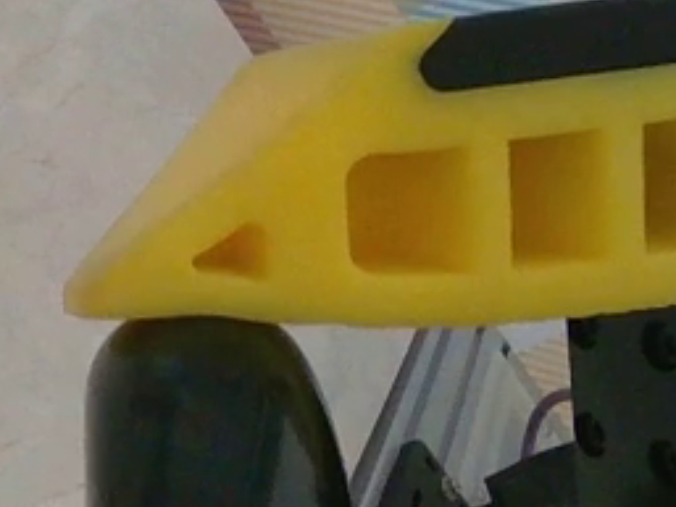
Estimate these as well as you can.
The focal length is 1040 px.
Now determine: pixel <640, 229> or pixel <498, 432>, which is farther from the camera?
[A] pixel <640, 229>
[B] pixel <498, 432>
[B]

Nearer to camera: pixel <167, 22>, or pixel <437, 198>?
[A] pixel <437, 198>
[B] pixel <167, 22>
[A]

How far from pixel <167, 22> is pixel <548, 93>?
[A] 0.833 m
[B] 0.558 m
[C] 1.243 m
[D] 0.374 m
[B]

Compare the depth of pixel <501, 3> and pixel <264, 329>. Which is farther?
[A] pixel <501, 3>
[B] pixel <264, 329>
[A]

Please estimate how far pixel <501, 3> lies from pixel <640, 229>.
[A] 0.664 m
[B] 1.419 m
[A]

Tell me how far into the scene pixel <548, 93> sits, measured from the camera.
[A] 0.145 m
[B] 0.084 m
[B]

distance from pixel <498, 432> to pixel <437, 198>?
[A] 1.288 m
[B] 0.676 m
[C] 2.456 m
[D] 0.354 m
[B]

